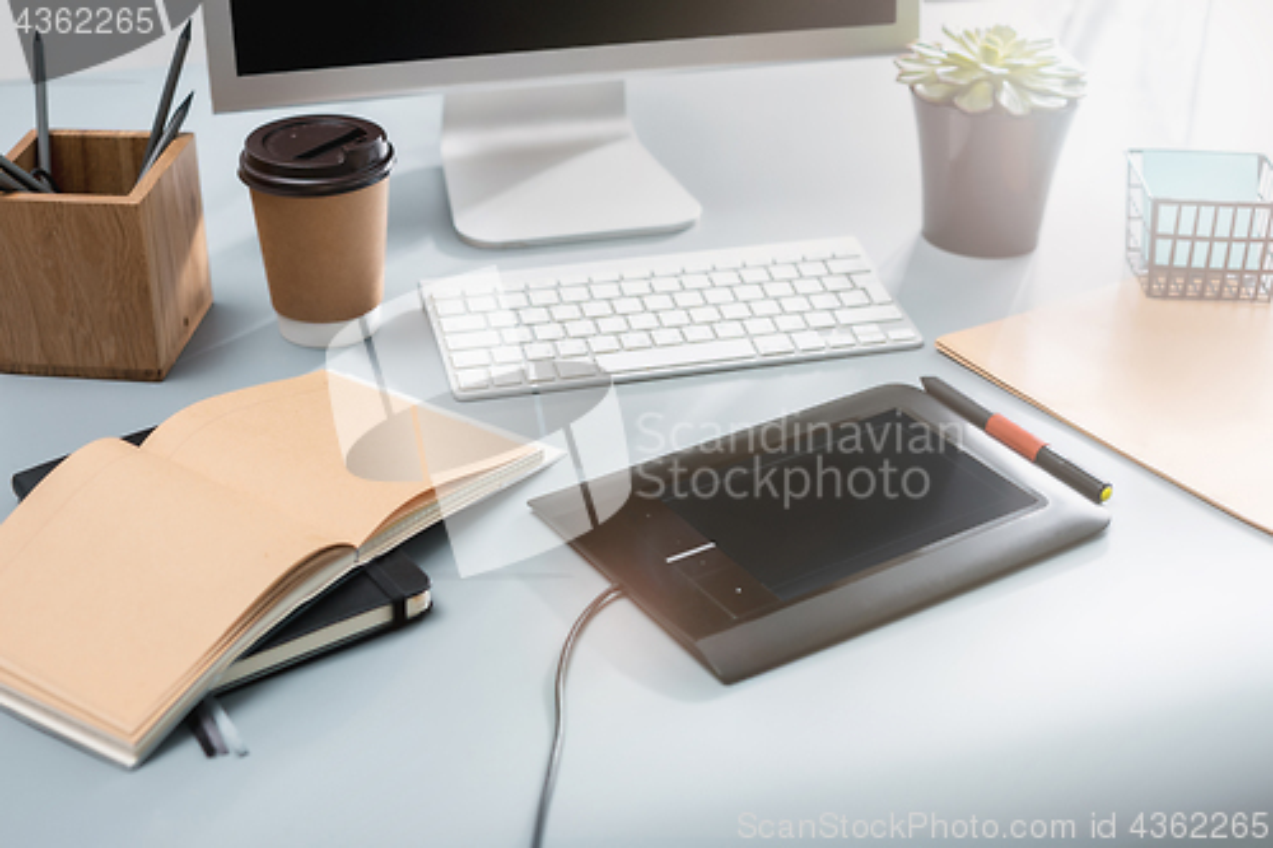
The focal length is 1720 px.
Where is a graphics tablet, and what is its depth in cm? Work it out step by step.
Position in the image: (821, 528)
Edges: (586, 558), (1106, 513)
Apparent span = sqrt((1106 - 586)^2 + (558 - 513)^2) = 522 px
Actual span: about 26.1 cm
Depth = focal length * actual span / apparent span = 1720 * 26.1 / 522 = 86.0 cm
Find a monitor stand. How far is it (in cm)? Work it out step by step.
Position in the image: (553, 169)
Edges: (444, 148), (701, 207)
Apparent span = sqrt((701 - 444)^2 + (207 - 148)^2) = 264 px
Actual span: about 17.9 cm
Depth = focal length * actual span / apparent span = 1720 * 17.9 / 264 = 116.6 cm
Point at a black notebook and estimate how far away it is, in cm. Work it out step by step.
Position in the image: (319, 617)
Edges: (14, 490), (416, 617)
Apparent span = sqrt((416 - 14)^2 + (617 - 490)^2) = 422 px
Actual span: about 19.6 cm
Depth = focal length * actual span / apparent span = 1720 * 19.6 / 422 = 79.9 cm
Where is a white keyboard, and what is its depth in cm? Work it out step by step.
Position in the image: (660, 317)
Edges: (436, 332), (889, 296)
Apparent span = sqrt((889 - 436)^2 + (332 - 296)^2) = 454 px
Actual span: about 26.8 cm
Depth = focal length * actual span / apparent span = 1720 * 26.8 / 454 = 101.5 cm
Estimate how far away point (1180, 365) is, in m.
0.996
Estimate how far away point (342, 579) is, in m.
0.806
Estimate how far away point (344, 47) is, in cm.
104.6
